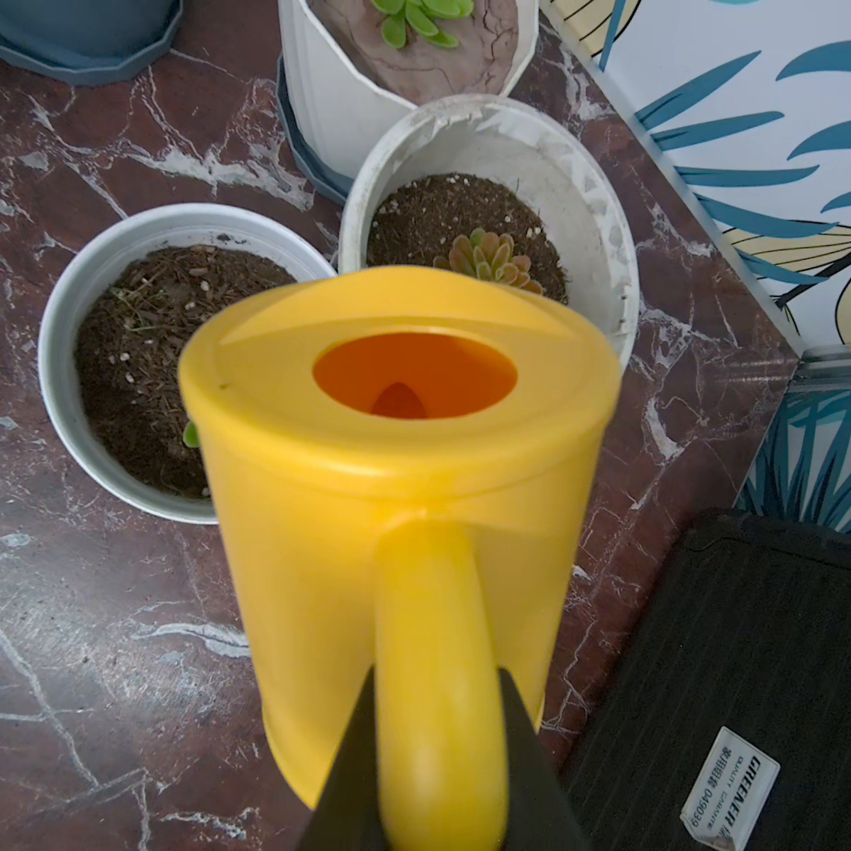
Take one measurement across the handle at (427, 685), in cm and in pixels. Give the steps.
True span: about 1.6 cm
Opposite edges: (375, 688), (498, 683)
Span in pixels = sqrt((498 - 375)^2 + (688 - 683)^2) = 123 px
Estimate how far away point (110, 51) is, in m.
0.28
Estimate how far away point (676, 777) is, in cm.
34.6
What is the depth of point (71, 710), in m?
0.29
